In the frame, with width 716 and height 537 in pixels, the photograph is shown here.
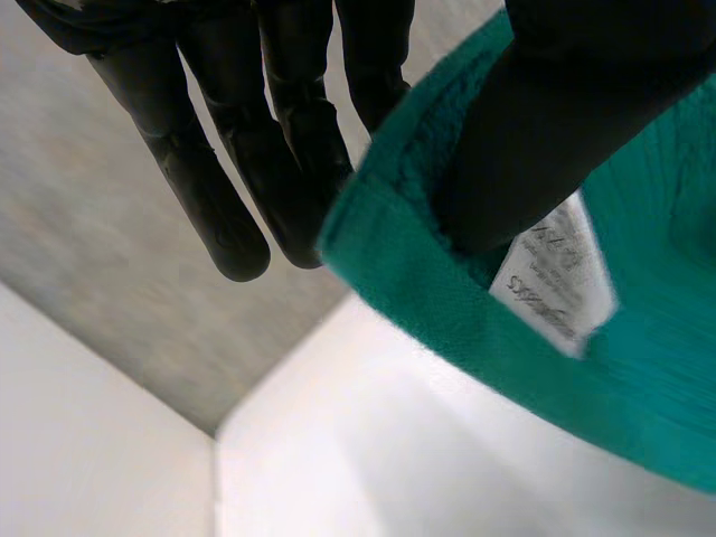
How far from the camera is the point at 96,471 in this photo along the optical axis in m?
0.443

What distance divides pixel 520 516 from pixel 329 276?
480mm

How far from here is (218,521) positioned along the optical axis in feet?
1.647

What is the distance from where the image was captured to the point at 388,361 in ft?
1.655

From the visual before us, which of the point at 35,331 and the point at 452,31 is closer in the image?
the point at 35,331

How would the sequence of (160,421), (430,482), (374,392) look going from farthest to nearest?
1. (160,421)
2. (374,392)
3. (430,482)

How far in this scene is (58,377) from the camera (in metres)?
0.506

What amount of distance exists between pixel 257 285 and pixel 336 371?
0.196 meters

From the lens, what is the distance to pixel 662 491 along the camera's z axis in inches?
9.37

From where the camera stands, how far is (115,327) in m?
0.618

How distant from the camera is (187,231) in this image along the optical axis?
0.621 m

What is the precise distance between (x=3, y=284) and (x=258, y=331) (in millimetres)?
334

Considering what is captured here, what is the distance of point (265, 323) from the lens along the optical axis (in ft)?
2.258

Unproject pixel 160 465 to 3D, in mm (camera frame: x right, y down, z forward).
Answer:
(-240, 234, 526)

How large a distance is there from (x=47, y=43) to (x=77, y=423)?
44.9cm

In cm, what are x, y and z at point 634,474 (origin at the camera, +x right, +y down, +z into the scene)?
(16.0, 11.8, 25.2)

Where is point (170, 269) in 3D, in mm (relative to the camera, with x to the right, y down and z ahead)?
(-269, -5, 625)

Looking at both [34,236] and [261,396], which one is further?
[261,396]

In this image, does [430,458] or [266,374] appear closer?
[430,458]

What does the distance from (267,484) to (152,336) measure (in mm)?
288

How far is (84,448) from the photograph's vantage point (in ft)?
1.489

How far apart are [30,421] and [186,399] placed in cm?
25.7

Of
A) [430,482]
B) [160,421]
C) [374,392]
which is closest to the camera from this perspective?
[430,482]
